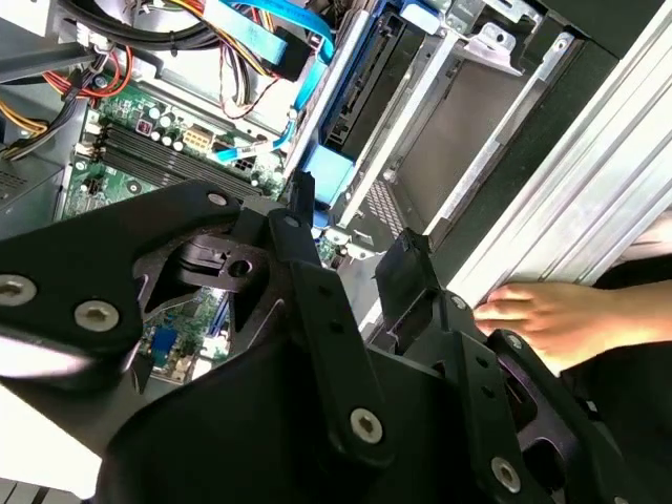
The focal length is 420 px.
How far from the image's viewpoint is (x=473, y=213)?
206mm

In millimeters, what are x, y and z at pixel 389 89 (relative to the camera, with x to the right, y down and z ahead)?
(26, -75, 194)

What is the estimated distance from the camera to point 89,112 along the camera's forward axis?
1.041 feet

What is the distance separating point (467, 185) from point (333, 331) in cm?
14.8

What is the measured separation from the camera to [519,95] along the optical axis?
0.185 m

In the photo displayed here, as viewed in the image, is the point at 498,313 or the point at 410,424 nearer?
the point at 410,424

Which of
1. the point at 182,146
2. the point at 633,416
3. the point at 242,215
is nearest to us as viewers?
the point at 242,215

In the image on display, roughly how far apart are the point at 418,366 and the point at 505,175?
0.136 meters

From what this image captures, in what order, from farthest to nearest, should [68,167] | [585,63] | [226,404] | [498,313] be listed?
[498,313]
[68,167]
[585,63]
[226,404]

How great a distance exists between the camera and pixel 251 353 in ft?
0.252

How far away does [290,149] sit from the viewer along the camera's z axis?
0.835ft

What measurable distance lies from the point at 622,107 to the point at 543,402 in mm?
359

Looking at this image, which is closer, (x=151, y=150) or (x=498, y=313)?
(x=151, y=150)

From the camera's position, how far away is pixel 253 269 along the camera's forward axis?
105 millimetres

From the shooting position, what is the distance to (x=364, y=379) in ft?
0.238

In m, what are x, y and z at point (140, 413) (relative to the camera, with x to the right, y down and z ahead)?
(-0.028, 0.024, 0.060)

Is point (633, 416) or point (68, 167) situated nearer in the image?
point (68, 167)

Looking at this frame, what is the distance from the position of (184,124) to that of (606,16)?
10.96 inches

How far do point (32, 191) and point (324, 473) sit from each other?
34.7cm

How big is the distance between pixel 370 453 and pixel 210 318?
0.390 metres

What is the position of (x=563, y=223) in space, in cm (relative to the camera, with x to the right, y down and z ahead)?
(22.7, -2.6, 40.9)

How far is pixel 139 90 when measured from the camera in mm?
315

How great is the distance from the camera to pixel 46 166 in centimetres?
34.1
